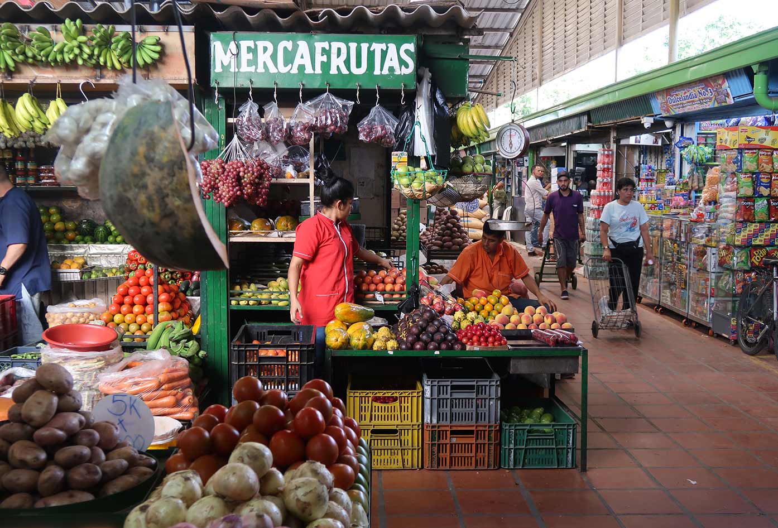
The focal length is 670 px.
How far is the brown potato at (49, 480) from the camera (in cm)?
201.8
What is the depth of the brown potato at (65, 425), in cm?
220.1
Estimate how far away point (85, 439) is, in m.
2.221
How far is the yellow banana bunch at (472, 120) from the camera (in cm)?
534.4
